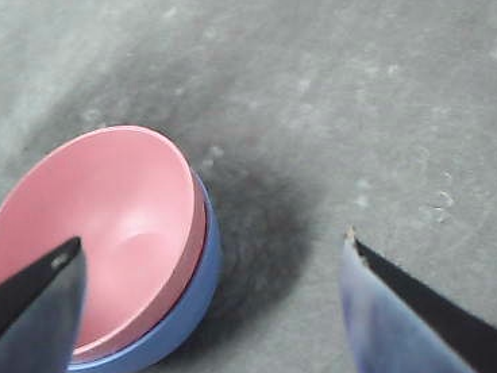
Which one is closer to the fingertips here, the blue bowl at pixel x=162, y=339 or the red bowl at pixel x=116, y=187?
A: the blue bowl
B: the red bowl
A
